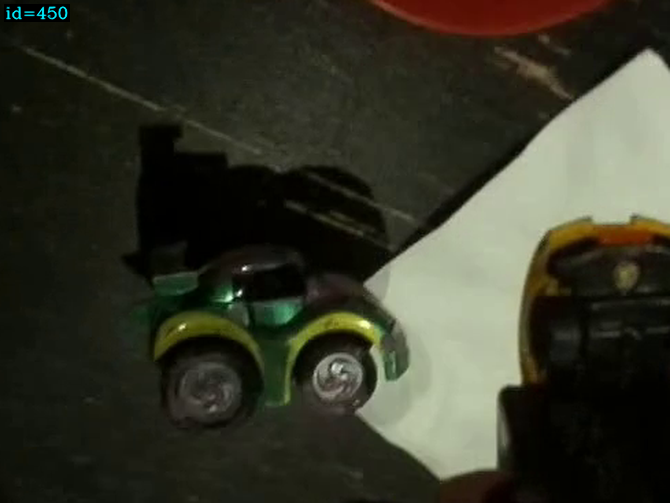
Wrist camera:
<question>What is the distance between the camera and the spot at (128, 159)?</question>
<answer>32.8cm</answer>
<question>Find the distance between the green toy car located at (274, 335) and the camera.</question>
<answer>31.1cm</answer>
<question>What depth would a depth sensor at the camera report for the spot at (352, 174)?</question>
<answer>33.8cm</answer>
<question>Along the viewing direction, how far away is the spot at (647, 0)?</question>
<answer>31.5cm</answer>
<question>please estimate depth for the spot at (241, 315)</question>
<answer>30.8cm</answer>
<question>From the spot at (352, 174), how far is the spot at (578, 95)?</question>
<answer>7.9cm</answer>
